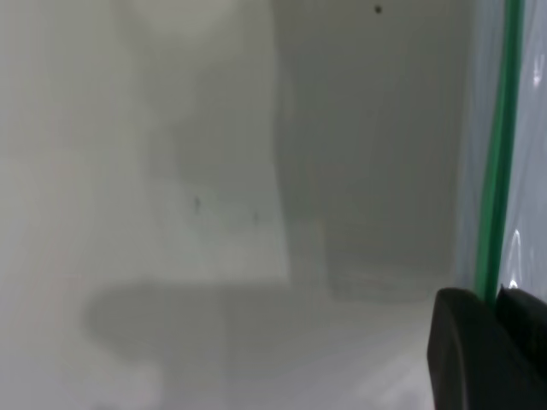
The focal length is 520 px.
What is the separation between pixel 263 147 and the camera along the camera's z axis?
265mm

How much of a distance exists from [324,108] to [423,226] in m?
0.08

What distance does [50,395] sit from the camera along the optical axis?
23.4 centimetres

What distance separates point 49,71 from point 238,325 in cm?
15.3

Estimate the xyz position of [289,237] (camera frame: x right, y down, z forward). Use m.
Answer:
(0.005, 0.013, 0.260)

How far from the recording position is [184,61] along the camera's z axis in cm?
26.4

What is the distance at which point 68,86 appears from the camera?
255mm

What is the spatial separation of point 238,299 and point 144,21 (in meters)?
0.15

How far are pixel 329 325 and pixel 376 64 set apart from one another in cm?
14.0

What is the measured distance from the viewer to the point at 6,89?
25.1 centimetres

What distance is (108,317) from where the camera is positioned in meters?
0.24

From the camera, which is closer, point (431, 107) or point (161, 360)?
point (161, 360)

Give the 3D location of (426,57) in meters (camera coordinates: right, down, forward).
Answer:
(0.080, -0.084, 0.286)

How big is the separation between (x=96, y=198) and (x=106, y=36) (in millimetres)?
81

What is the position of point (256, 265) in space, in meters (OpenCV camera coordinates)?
(-0.011, 0.027, 0.257)

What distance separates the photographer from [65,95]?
254mm

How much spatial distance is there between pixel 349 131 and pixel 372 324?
99mm

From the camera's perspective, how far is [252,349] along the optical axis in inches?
9.91

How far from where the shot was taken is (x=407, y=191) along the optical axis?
27.3cm
